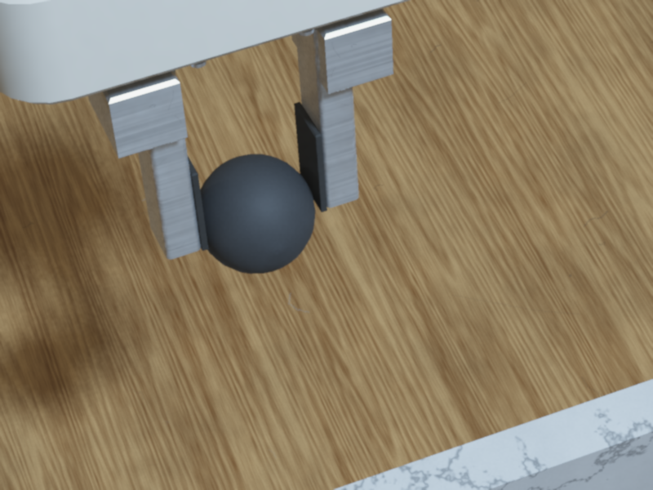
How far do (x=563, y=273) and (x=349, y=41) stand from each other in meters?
0.402

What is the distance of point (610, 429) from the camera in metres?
0.665

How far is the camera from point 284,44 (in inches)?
39.75

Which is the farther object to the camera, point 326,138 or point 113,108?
point 326,138

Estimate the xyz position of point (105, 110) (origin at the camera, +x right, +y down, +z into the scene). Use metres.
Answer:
(-0.065, -0.040, 0.534)

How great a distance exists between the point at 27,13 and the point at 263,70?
1.683 ft

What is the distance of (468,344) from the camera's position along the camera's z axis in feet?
2.941

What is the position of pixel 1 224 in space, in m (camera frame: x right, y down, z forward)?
(-0.168, -0.011, 0.931)

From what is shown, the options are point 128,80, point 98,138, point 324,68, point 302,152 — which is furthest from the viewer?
point 98,138

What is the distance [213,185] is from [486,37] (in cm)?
46.0

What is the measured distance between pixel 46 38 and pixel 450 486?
0.798 feet

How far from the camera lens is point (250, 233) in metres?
0.579

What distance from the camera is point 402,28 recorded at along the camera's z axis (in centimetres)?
101.9

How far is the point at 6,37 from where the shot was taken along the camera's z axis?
1.626ft

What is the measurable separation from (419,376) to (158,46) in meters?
0.404

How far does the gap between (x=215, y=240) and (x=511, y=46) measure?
0.464 metres

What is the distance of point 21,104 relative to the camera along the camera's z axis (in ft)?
3.209

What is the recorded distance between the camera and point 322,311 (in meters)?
0.905

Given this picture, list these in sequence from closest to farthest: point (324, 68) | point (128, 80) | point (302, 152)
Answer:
point (128, 80)
point (324, 68)
point (302, 152)

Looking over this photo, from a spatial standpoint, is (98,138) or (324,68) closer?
(324,68)

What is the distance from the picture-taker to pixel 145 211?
938 mm

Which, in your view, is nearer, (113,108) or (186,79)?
(113,108)

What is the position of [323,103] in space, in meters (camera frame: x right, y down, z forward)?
(-0.001, -0.044, 0.565)
